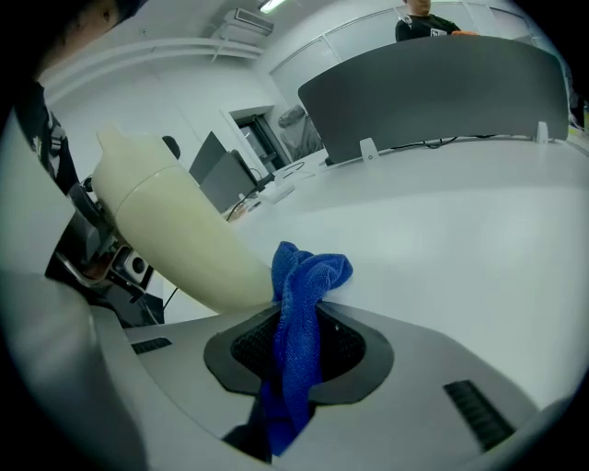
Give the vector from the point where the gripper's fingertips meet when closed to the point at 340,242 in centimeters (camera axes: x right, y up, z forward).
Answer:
(5.7, 4.5, 6.3)

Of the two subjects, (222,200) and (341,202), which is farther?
(222,200)

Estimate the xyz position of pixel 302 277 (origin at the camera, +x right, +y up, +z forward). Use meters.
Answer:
(0.002, -0.032, 0.106)

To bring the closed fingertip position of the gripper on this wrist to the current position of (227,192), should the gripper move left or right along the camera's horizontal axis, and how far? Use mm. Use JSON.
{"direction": "left", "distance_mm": 394}

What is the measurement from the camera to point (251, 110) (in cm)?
168.7

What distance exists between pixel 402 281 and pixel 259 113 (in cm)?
297.0

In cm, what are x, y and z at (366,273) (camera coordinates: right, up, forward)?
(6.3, -3.6, 12.2)

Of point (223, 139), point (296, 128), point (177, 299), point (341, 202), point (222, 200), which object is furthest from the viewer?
point (223, 139)

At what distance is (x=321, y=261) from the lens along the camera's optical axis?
0.381ft

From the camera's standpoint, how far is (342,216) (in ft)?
0.676

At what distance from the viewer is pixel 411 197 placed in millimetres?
158

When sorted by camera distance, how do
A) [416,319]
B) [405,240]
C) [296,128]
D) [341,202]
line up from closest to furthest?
[416,319] < [405,240] < [341,202] < [296,128]

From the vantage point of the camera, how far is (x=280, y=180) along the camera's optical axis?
44.5 centimetres

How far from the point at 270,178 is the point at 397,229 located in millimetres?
629

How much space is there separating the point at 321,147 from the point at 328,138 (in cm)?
102.3

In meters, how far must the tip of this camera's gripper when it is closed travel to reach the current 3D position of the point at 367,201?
0.181

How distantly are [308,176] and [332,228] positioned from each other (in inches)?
14.08

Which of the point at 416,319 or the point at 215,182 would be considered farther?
the point at 215,182

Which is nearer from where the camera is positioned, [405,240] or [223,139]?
[405,240]

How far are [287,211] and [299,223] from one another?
0.089 m

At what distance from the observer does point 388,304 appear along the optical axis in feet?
0.300

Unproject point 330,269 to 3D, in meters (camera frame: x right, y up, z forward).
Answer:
(0.025, -0.028, 0.110)

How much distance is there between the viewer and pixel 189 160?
109.5 centimetres

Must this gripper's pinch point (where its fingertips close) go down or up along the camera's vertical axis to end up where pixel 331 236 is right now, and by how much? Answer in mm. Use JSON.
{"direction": "up", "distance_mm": 52}

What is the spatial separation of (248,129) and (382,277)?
9.433 feet

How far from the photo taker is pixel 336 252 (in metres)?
0.161

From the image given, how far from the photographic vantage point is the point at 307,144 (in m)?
1.226
